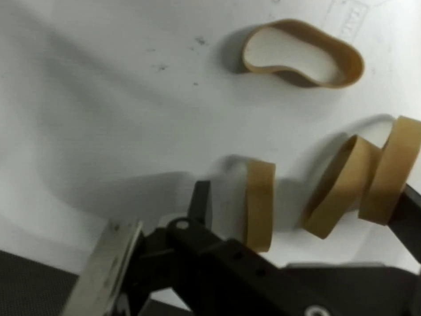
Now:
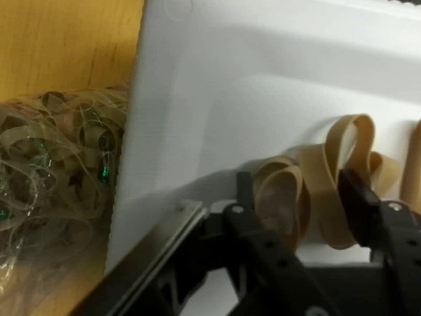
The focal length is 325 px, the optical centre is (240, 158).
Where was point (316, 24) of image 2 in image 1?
out of view
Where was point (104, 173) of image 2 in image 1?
out of view
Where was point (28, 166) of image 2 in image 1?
out of view
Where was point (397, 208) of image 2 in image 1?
on the gripper
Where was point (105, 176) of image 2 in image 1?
out of view
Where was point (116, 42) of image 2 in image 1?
out of view
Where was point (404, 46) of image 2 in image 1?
out of view
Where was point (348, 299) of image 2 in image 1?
on the gripper
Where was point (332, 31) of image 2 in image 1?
out of view
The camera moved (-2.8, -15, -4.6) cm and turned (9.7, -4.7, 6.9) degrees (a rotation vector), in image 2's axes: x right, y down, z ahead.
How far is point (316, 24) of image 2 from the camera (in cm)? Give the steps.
Same point in image 1: out of view, so can't triangulate
Depth by eye: about 15.8 cm
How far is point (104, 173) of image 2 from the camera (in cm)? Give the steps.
Same point in image 1: out of view, so can't triangulate
Depth by eye: about 22.2 cm
